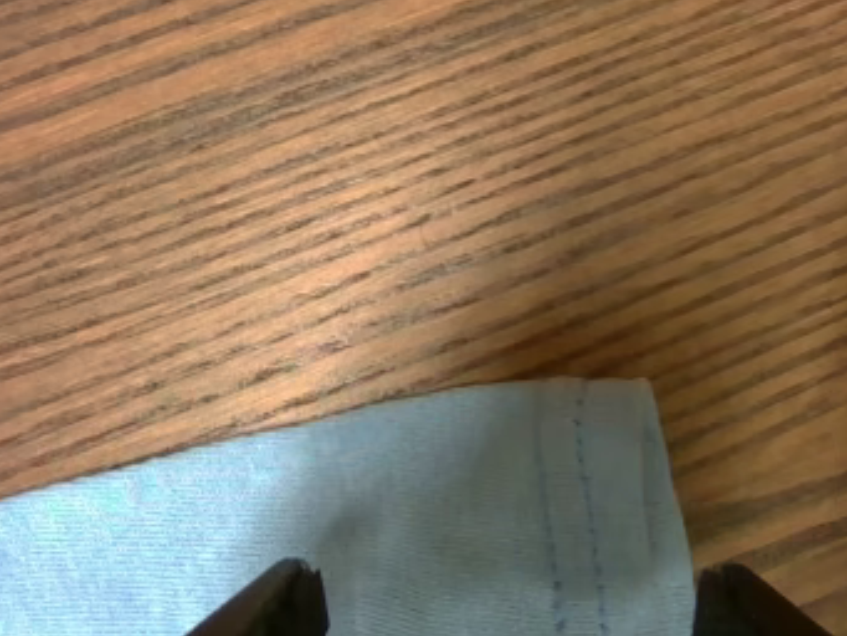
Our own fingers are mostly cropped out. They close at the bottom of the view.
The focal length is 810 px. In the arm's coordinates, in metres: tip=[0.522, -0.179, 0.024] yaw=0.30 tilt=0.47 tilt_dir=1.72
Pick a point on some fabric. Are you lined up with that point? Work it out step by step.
Fabric: at (473, 503)
Going straight down, the gripper lands at: (493, 546)
Gap right in the image ~ -0.003 m
Gap up in the image ~ 0.006 m
Image right, in the arm's axes = (cos(yaw), sin(yaw)) = (cos(0.30), sin(0.30)) = (0.955, 0.296)
Image up, in the arm's axes = (-sin(yaw), cos(yaw)) = (-0.296, 0.955)
Move = gap right * image right + gap up * image up = -0.003 * (0.955, 0.296) + 0.006 * (-0.296, 0.955) = (-0.005, 0.005) m
Target = tip + move = (0.522, -0.179) + (-0.005, 0.005) = (0.517, -0.174) m
Length of the move = sqrt((-0.005)**2 + 0.005**2) = 0.007 m
Lined up (within 0.02 m)? 0.007 < 0.02, so yes
